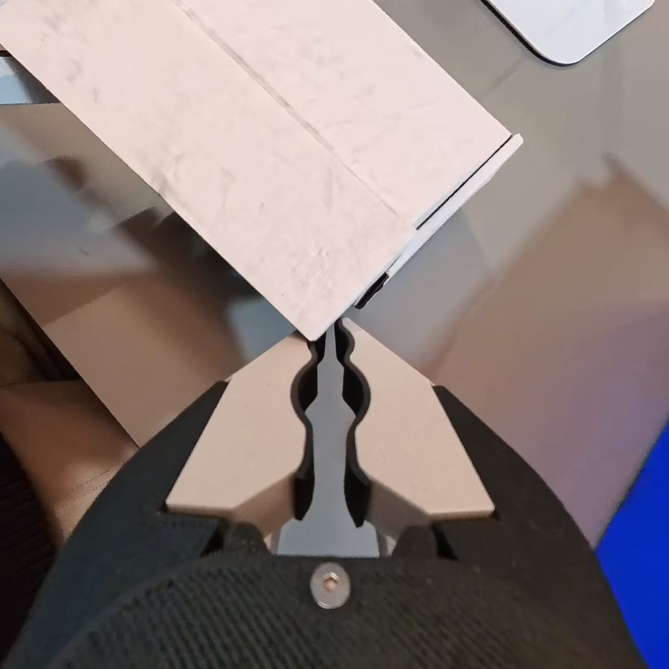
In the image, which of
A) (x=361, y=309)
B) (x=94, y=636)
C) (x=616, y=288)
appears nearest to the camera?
(x=94, y=636)

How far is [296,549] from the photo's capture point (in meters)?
0.160

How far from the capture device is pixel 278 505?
0.067 metres

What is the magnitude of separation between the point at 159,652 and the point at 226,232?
0.103 m

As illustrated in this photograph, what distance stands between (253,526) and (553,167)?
0.298 m

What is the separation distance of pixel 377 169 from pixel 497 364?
13.9cm

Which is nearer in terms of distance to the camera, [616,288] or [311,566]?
[311,566]

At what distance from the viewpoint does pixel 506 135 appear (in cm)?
13.0

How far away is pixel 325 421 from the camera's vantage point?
0.581 feet

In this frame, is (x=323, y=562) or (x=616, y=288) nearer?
(x=323, y=562)

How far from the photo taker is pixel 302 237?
0.114 m

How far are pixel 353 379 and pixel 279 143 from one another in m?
0.081

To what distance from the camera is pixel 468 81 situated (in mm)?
255

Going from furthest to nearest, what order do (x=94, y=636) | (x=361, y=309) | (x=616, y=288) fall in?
(x=616, y=288) > (x=361, y=309) > (x=94, y=636)

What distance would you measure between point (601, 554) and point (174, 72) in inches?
11.39

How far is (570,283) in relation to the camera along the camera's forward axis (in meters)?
0.228

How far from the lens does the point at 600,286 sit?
0.231 m

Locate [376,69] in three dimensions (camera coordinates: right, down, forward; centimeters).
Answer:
(1.5, -9.4, 12.6)

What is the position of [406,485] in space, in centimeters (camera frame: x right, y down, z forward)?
(1.4, 3.0, 6.7)

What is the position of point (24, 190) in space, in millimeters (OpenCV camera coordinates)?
(-160, -74, 179)

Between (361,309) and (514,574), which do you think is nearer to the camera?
(514,574)

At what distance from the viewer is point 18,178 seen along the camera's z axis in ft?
0.590

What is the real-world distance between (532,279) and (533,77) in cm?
16.6
